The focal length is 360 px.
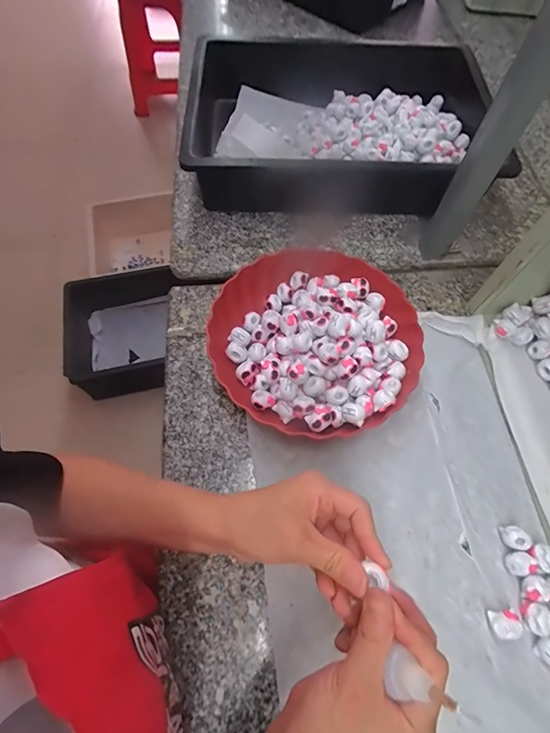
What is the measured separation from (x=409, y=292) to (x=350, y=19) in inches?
28.50

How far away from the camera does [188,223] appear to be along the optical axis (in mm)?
548

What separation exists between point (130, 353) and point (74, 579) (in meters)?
1.190

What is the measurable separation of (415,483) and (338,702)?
232 millimetres

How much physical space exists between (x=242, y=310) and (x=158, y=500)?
0.248 m

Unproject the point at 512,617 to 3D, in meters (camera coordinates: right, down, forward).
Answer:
(0.217, 0.229, 0.333)

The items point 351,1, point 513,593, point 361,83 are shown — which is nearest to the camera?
point 513,593

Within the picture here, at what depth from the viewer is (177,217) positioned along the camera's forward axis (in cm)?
55.2

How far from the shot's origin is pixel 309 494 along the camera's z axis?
10.34 inches

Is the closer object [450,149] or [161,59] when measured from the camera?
[450,149]

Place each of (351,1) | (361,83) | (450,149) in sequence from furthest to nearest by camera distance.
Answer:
(351,1), (361,83), (450,149)

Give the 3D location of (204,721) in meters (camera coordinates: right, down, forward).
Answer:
(-0.060, 0.302, 0.310)

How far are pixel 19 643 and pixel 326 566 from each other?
0.556ft

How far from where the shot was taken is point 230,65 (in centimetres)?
62.4

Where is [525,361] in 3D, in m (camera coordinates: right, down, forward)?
(0.304, -0.007, 0.442)

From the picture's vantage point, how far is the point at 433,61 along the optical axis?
2.028 feet

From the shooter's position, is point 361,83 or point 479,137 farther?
point 361,83

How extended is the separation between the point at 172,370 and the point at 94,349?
94.7 cm

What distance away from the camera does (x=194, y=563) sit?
1.184ft

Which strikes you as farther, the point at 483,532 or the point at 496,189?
the point at 496,189

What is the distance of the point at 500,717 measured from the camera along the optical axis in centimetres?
31.3

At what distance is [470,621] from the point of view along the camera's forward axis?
13.54 inches

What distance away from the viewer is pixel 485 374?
0.448 metres
